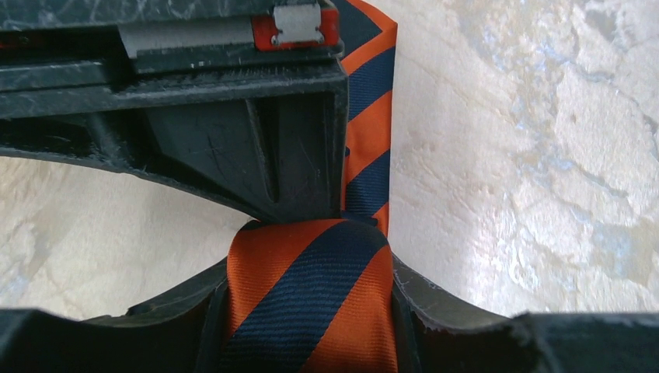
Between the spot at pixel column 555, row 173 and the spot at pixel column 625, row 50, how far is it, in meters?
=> approximately 0.086 m
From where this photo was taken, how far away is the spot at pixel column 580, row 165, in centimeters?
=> approximately 16.2 cm
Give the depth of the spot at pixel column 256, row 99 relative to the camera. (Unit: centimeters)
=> approximately 7.8 cm
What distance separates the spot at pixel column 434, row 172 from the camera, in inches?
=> approximately 6.5 in
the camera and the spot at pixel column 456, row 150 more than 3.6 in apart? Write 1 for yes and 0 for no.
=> 1
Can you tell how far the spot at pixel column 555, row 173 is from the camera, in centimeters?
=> approximately 16.1 cm
